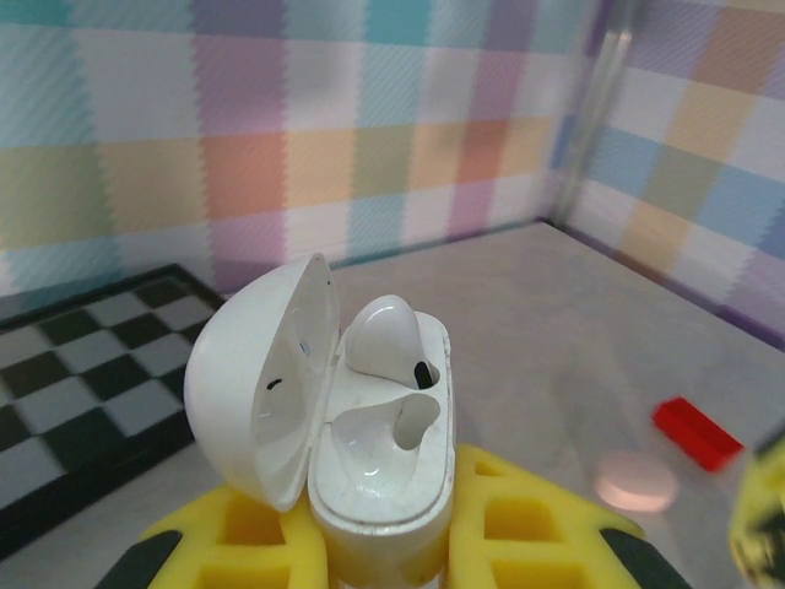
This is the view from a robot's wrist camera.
In the real scene, the lid at x=258, y=383 and the charging case at x=282, y=416 are separated by 9 millimetres, point to point.
The real-world length of the lid comes to approximately 33 millimetres.
